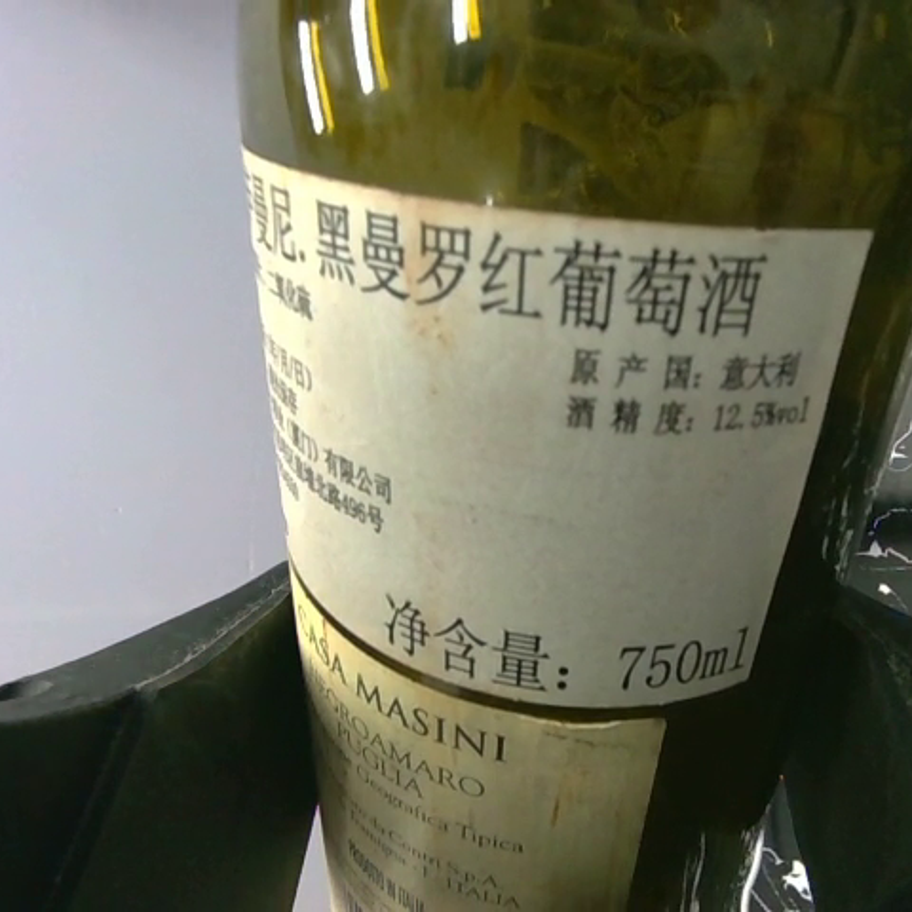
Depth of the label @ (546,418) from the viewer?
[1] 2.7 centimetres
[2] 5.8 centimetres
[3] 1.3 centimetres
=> 2
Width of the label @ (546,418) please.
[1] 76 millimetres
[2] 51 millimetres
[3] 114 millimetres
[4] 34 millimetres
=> 2
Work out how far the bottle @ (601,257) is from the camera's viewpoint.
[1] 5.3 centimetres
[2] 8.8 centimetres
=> 1
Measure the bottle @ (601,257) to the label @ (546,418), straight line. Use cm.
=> 1.3 centimetres
